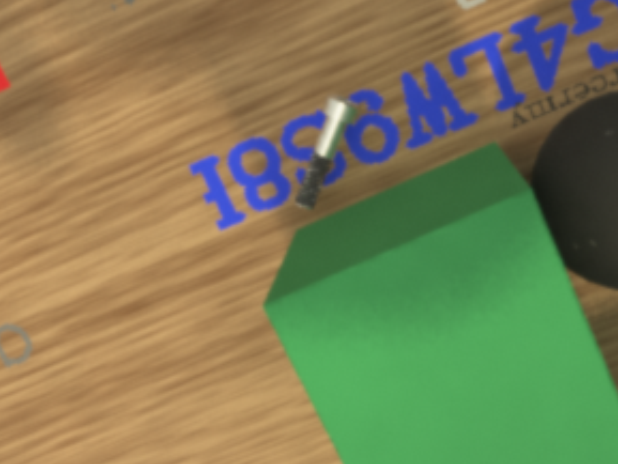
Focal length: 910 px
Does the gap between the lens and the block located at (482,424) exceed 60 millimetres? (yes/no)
Yes.
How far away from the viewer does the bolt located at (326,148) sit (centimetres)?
About 19.3 centimetres.
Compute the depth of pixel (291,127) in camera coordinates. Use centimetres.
About 19.9 centimetres.
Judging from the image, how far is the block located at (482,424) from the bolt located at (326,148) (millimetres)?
About 70 millimetres.
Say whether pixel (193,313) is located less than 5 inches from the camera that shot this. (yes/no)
No.
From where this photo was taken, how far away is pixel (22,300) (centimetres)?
About 21.5 centimetres.
